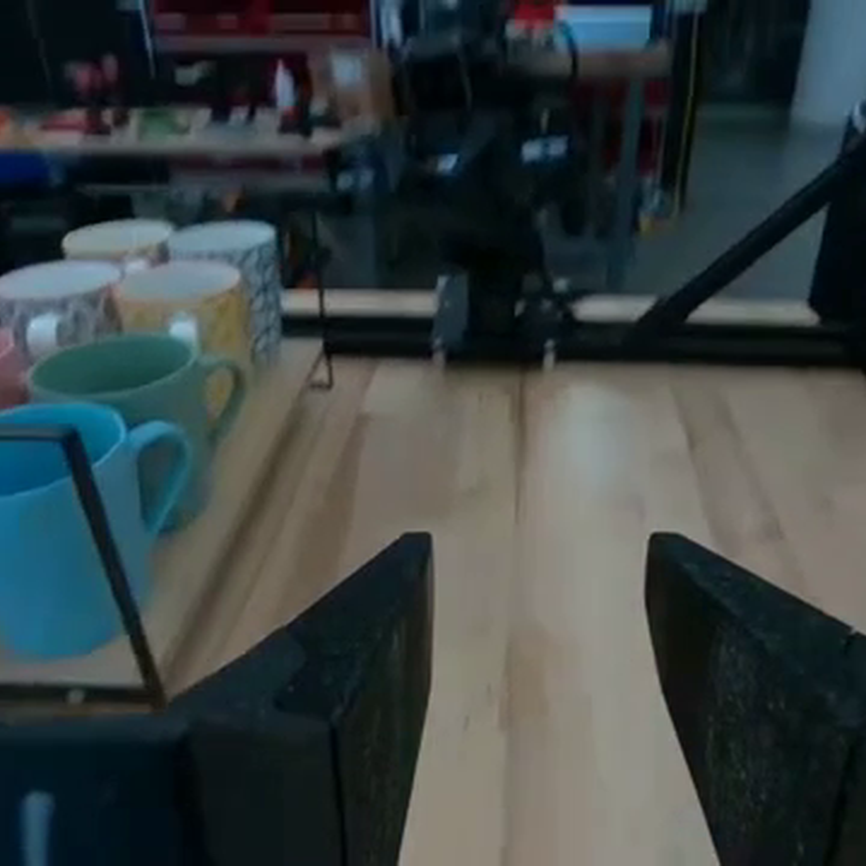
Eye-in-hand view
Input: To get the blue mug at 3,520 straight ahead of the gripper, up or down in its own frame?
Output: down
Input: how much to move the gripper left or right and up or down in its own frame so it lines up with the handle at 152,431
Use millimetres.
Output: 177 millimetres to the left, then 74 millimetres down
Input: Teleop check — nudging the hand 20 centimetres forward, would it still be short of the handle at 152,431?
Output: yes
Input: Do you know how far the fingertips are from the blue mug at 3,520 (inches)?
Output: approx. 11.6 inches
